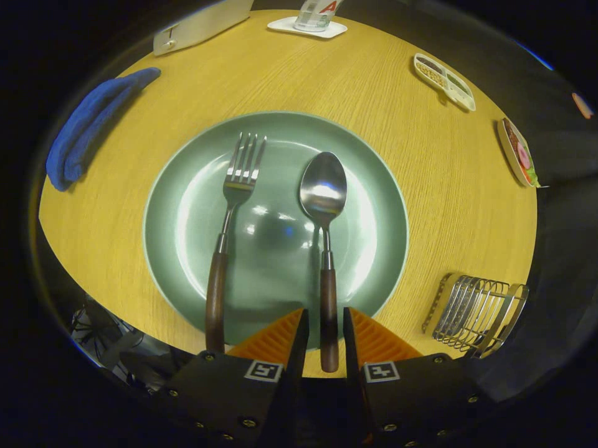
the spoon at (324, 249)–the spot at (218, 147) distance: 12.9 cm.
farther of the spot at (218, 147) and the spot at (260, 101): The spot at (260, 101).
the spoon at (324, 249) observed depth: 15.6 cm.
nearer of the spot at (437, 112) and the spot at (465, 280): The spot at (465, 280).
